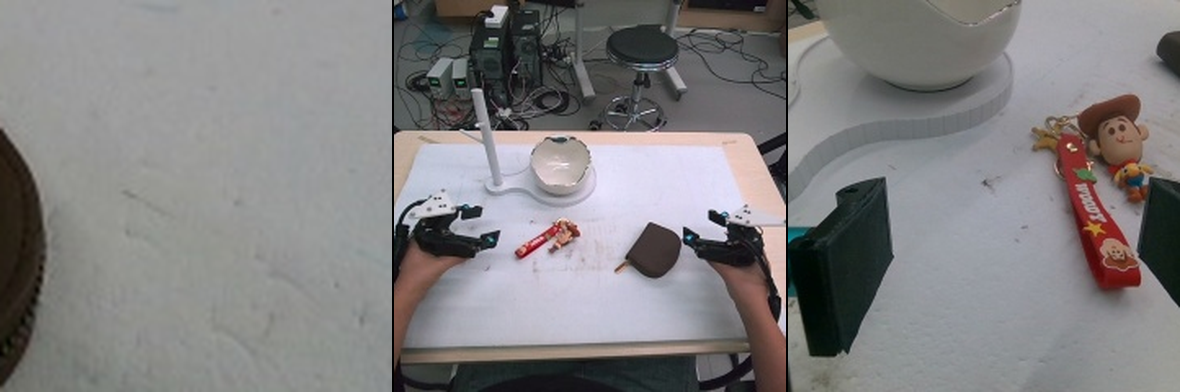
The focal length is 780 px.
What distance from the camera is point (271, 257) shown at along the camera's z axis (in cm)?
18.4

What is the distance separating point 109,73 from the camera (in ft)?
0.70

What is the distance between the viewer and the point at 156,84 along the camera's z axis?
8.42 inches

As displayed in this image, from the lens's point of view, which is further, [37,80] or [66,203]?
[37,80]

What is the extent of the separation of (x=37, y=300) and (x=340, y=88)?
0.11 m

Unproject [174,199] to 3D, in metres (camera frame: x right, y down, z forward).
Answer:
(-0.006, 0.001, 0.191)

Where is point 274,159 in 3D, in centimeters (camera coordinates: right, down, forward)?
(1.9, -0.9, 20.2)

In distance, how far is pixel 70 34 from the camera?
0.22 metres

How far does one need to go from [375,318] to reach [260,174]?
0.04m

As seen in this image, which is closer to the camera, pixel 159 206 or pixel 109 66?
pixel 159 206

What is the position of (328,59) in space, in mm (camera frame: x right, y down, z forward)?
(37, -39, 228)

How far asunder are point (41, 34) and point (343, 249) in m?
0.10

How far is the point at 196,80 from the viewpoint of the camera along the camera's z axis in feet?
0.71

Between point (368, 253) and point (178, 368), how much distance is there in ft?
0.17

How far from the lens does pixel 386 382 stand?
16.9 cm

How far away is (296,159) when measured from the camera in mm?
203

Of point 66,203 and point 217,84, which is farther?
point 217,84

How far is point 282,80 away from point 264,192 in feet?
0.13

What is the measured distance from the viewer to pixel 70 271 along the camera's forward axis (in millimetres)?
175

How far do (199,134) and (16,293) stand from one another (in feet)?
0.26

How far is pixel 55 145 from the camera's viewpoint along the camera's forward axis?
0.646 ft
